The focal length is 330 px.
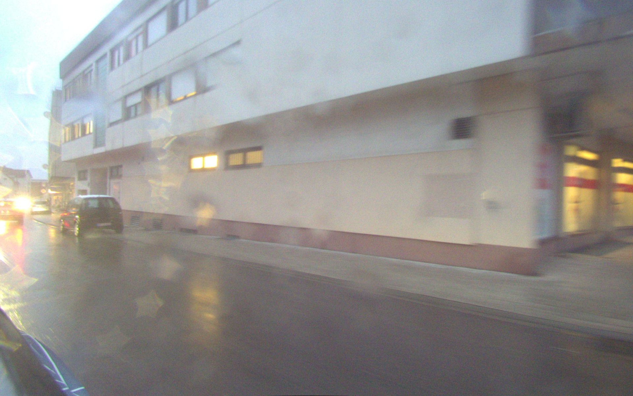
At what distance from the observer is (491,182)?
20.9 ft

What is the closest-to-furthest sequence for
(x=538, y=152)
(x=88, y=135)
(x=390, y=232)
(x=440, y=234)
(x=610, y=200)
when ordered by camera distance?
(x=538, y=152) < (x=440, y=234) < (x=390, y=232) < (x=610, y=200) < (x=88, y=135)

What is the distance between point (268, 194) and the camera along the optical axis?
10.6m

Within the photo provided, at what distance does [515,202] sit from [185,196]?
40.1ft

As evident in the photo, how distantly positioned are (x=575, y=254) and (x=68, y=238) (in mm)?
16266

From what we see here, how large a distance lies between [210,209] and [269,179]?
11.8 ft

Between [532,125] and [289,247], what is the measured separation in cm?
644

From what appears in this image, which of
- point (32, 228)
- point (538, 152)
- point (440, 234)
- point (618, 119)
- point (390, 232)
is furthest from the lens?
point (32, 228)

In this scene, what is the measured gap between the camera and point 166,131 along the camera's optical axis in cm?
1346

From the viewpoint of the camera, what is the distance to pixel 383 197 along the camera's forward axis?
788cm

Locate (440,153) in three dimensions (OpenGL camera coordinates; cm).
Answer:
(274, 89, -701)

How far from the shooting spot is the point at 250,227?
36.7ft

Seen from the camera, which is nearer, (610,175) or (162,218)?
(610,175)

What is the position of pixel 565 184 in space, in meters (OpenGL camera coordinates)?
(6.19, 0.30, -8.01)

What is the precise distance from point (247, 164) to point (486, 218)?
7.77 metres

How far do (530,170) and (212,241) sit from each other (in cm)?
959

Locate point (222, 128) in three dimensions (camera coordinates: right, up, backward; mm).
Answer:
(-3204, 2376, -11750)

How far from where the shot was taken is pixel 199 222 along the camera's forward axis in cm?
1335

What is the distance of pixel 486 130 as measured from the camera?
643 cm

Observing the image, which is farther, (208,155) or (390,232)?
(208,155)

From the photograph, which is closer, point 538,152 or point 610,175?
point 538,152

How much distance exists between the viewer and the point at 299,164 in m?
9.67

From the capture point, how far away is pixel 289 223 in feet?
32.6
